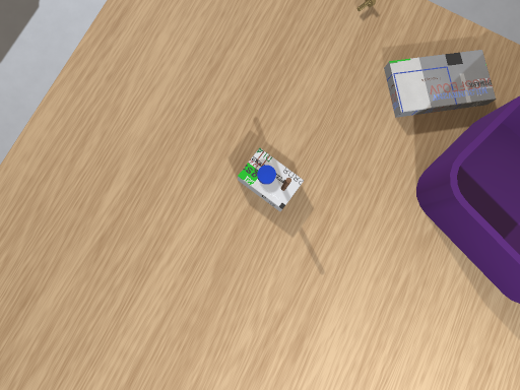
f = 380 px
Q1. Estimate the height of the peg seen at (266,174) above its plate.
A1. 7 mm

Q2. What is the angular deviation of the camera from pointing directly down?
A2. 10 degrees

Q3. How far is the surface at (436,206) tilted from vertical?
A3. 0 degrees

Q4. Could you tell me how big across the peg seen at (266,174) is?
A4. 22 mm

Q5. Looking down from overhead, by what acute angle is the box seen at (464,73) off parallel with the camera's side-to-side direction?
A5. 9 degrees

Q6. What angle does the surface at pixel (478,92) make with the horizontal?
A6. 0 degrees

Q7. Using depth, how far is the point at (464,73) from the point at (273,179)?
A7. 284 mm

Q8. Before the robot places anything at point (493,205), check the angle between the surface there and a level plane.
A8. 0 degrees

